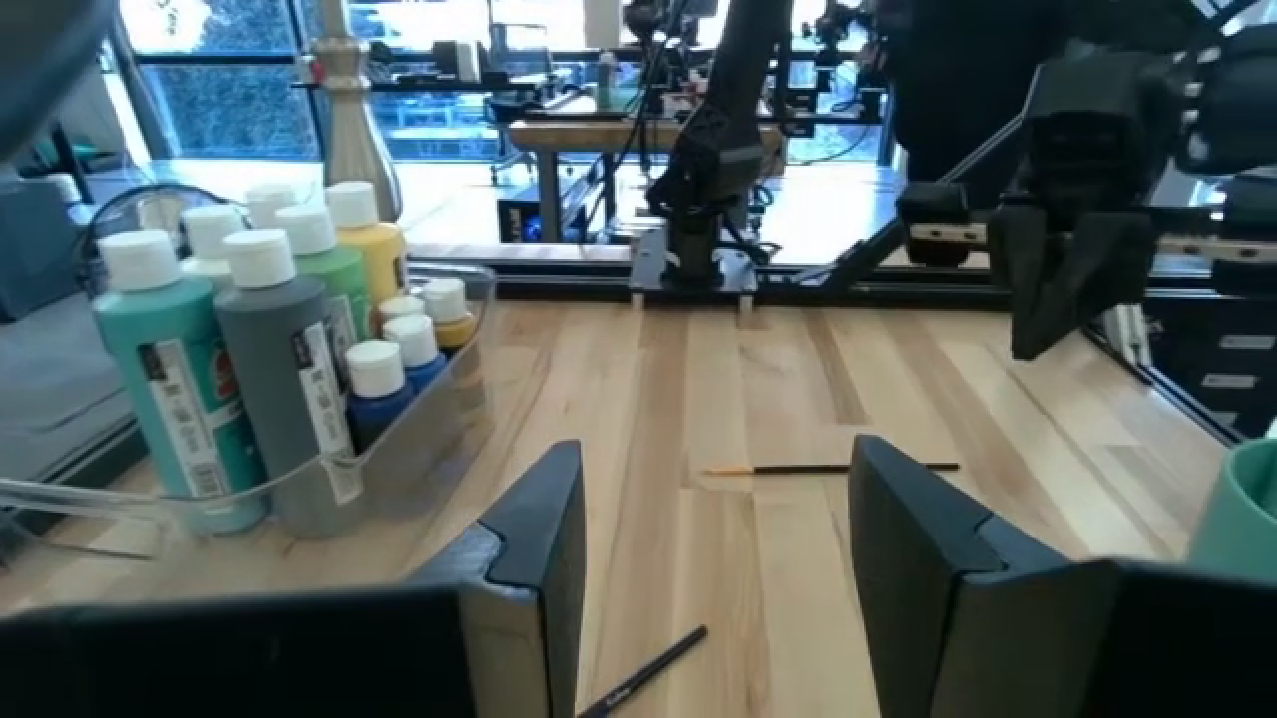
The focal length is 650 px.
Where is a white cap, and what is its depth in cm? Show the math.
Pixel: (260, 256)
Edges: (254, 229), (266, 286)
Size in the image = sqrt((266 - 254)**2 + (286 - 229)**2) = 58 px
True size ~ 2.7 cm
Distance = focal length * true size / size in the image = 650 * 2.7 / 58 = 30.3 cm
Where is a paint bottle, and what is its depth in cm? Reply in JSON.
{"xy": [156, 320], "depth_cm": 29.8}
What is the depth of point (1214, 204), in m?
0.292
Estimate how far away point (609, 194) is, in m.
2.676
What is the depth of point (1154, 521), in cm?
36.1
